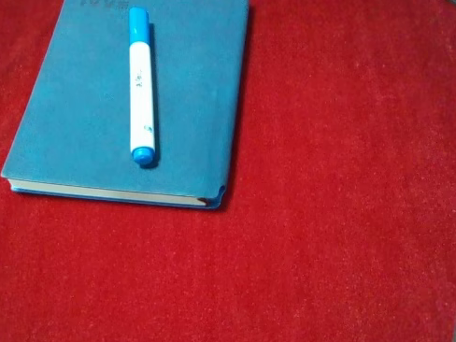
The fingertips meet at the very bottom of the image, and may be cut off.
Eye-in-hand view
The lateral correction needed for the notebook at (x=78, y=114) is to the left.
